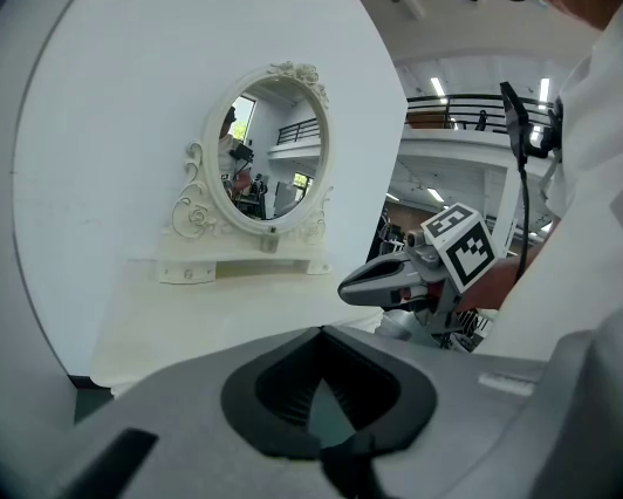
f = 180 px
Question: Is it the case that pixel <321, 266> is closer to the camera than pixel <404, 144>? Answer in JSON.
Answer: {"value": true}

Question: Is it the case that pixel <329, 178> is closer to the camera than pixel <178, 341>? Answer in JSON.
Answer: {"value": false}

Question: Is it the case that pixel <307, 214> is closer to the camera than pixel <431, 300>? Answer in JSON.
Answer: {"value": false}

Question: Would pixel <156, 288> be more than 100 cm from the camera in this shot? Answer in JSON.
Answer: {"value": false}

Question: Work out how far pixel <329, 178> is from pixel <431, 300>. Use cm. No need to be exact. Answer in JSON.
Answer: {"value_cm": 78}

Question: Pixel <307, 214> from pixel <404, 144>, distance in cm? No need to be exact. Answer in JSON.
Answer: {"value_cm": 392}

